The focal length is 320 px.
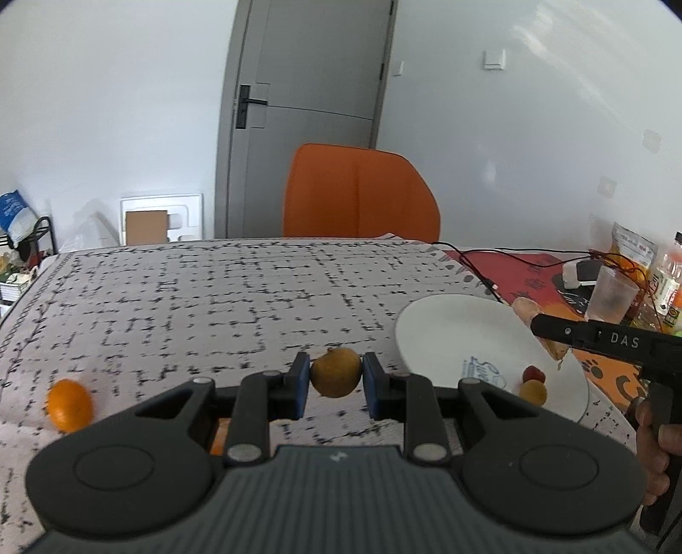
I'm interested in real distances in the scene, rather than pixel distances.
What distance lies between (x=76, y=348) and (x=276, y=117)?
5.103ft

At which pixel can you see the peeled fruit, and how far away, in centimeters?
[527, 309], 23.2 centimeters

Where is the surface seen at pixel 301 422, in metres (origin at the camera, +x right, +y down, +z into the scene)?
(-0.027, 0.101, 0.217)

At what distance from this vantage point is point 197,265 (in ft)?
1.325

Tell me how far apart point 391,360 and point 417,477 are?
246 mm

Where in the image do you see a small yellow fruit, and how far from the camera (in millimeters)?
[533,392], 236 millimeters

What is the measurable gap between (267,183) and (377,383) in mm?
1666

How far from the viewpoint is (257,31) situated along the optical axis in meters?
1.187

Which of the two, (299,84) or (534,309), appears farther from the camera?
(299,84)

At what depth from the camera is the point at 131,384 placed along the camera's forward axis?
20.9cm

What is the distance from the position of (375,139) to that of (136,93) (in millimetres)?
1360

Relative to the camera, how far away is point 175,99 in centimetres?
122.3

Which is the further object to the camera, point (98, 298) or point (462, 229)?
point (462, 229)

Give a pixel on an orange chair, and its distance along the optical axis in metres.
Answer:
[360, 194], 0.850 metres

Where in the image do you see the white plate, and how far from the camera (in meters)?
(460, 336), 0.325 meters

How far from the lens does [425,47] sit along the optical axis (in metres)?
1.189

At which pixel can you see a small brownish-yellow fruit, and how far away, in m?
[336, 372], 0.131 m

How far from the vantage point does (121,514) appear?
1.34 inches

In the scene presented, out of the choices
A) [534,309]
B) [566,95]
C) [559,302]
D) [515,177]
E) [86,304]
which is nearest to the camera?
[534,309]

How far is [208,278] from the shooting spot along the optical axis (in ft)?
1.234

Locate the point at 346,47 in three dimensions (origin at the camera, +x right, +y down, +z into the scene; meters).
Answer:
(0.041, -1.306, 1.381)

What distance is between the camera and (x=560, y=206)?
75.2 cm
